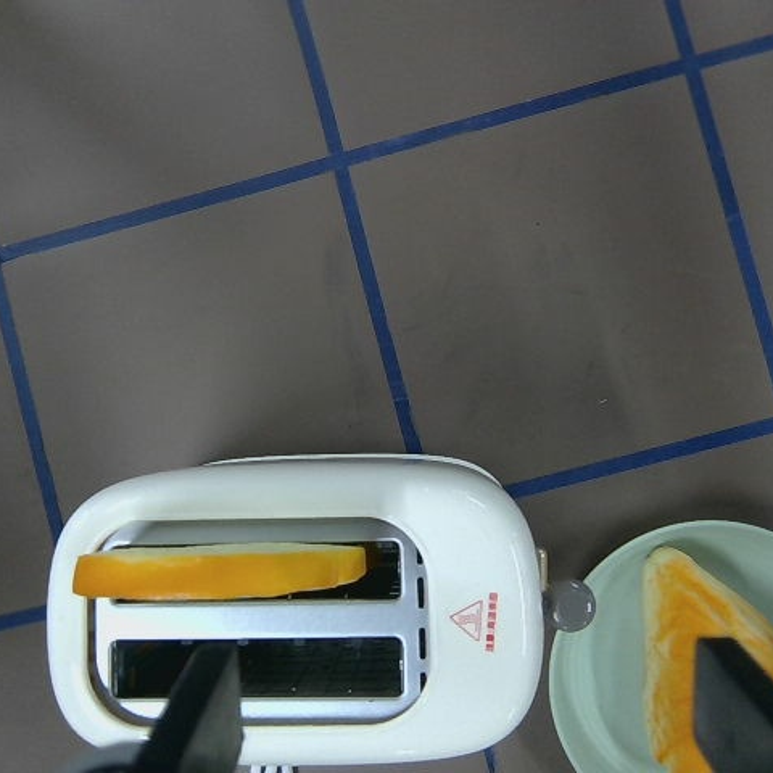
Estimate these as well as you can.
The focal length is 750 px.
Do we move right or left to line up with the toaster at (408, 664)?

Left.

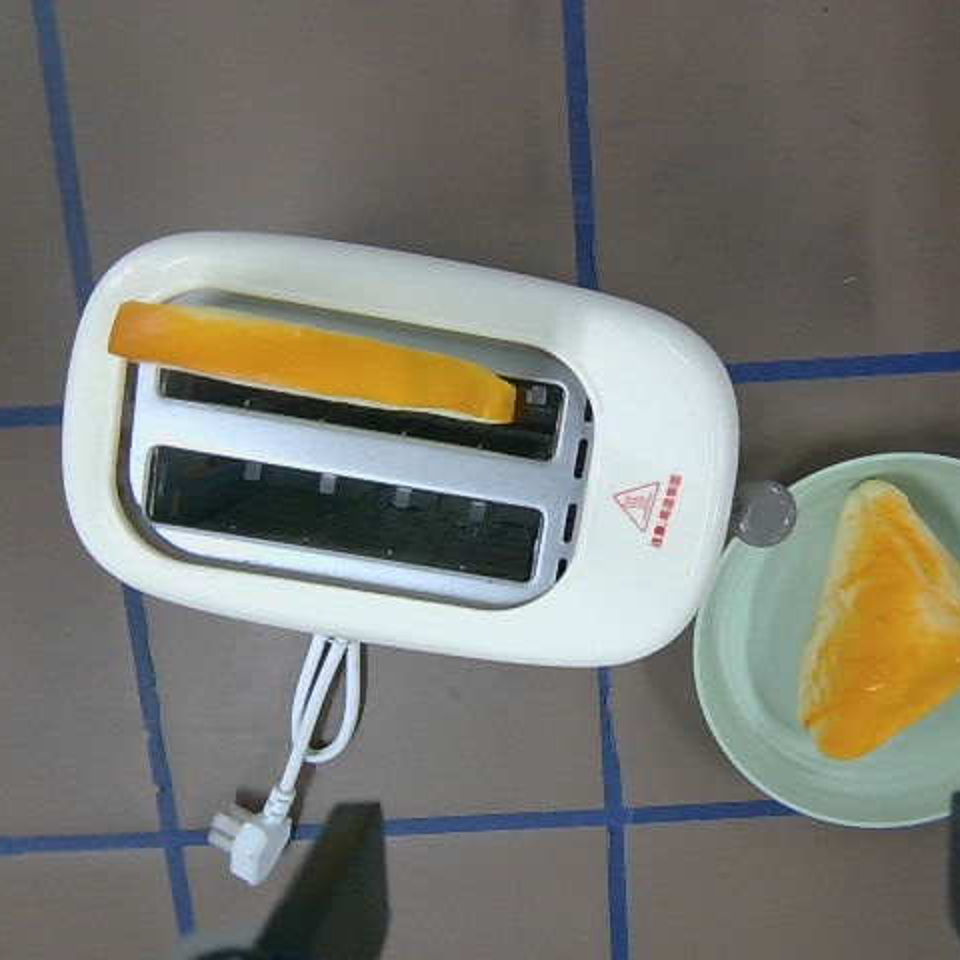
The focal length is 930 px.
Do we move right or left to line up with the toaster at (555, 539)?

Left.

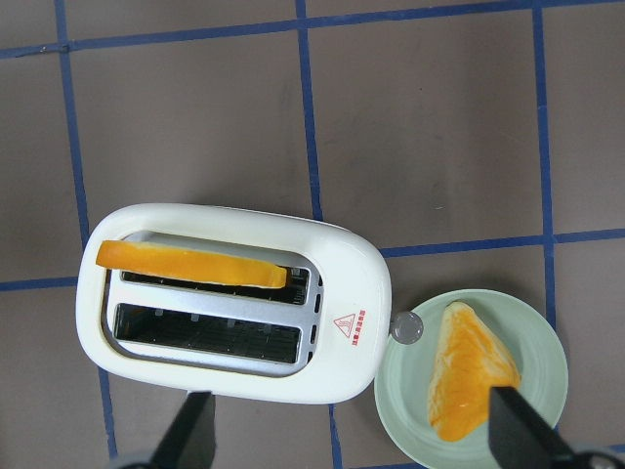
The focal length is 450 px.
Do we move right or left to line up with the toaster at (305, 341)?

Left.

